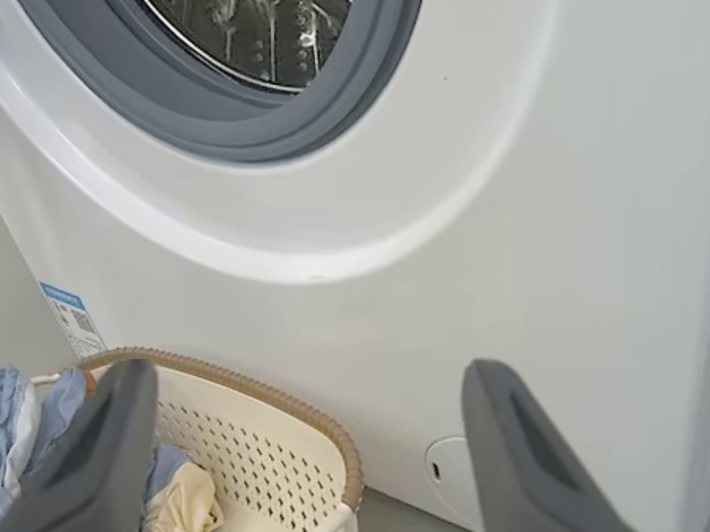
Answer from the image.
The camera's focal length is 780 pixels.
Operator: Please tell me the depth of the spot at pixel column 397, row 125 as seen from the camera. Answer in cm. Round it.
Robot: Maybe 38cm.
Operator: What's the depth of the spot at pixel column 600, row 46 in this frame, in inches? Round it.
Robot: Approximately 11in.
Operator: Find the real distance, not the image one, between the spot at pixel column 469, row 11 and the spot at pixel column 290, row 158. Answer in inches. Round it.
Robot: roughly 6in
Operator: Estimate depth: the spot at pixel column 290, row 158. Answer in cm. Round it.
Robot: Maybe 44cm.
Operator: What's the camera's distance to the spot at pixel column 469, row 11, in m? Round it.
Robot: I'd estimate 0.32m.
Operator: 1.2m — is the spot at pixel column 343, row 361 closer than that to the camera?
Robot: Yes
